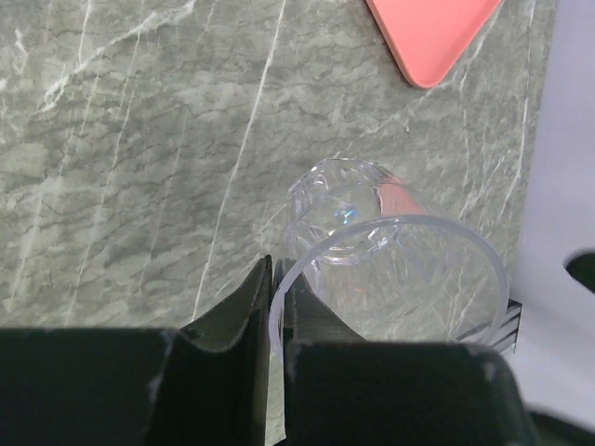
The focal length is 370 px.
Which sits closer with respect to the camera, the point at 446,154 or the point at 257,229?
the point at 257,229

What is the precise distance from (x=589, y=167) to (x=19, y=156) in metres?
0.592

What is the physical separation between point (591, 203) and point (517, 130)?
14.3cm

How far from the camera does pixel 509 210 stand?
486mm

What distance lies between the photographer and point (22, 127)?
0.182 meters

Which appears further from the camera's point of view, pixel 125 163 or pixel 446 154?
pixel 446 154

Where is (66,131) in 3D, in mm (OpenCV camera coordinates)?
(-123, -50, 192)

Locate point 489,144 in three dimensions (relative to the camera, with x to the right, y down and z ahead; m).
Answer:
(0.226, -0.095, 0.422)

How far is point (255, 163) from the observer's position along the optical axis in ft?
0.851

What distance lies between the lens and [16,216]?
7.43 inches

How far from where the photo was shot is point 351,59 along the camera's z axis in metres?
0.284

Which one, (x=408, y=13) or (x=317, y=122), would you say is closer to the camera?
(x=317, y=122)

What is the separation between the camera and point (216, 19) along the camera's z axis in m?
0.221

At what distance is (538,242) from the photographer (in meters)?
0.528

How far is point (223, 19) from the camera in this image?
0.224 m

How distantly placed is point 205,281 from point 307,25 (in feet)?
0.641

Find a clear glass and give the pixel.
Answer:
(372,251)

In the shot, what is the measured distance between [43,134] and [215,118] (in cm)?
9.5
